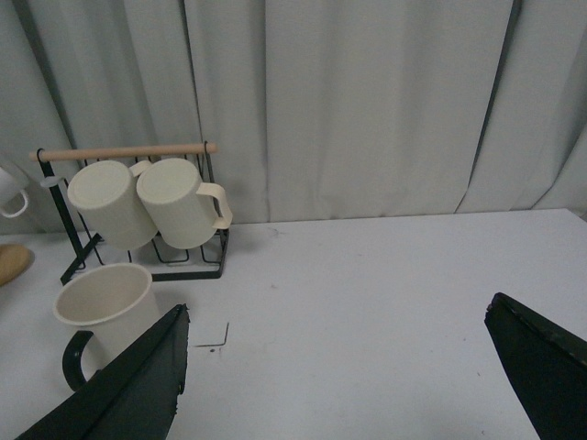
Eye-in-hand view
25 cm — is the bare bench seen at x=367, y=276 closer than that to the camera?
Nope.
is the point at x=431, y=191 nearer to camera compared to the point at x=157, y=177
Nope.
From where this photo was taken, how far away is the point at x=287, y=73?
About 49.0 cm.
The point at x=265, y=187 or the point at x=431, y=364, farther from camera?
The point at x=265, y=187.
